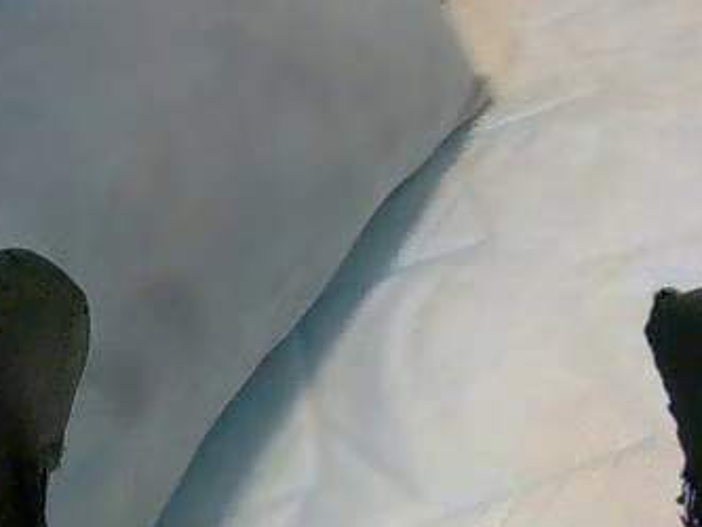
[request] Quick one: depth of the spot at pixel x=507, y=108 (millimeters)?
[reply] About 425 mm
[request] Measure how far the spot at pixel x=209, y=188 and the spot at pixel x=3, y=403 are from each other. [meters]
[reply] About 0.189 m
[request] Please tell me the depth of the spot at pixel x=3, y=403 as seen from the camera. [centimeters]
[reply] About 7.5 cm
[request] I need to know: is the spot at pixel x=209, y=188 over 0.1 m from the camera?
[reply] Yes
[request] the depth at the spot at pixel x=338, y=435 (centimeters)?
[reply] About 30.0 cm
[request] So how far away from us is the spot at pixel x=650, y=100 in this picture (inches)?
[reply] About 15.3 in
